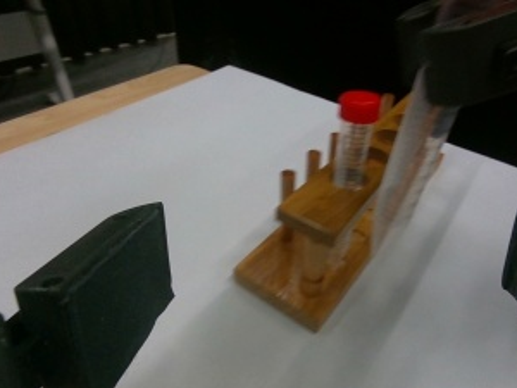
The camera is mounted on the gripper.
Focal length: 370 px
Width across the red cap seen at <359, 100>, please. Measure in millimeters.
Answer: Something like 19 mm.
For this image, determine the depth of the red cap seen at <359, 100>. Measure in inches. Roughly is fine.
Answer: The red cap seen at <359, 100> sits about 7 in away.
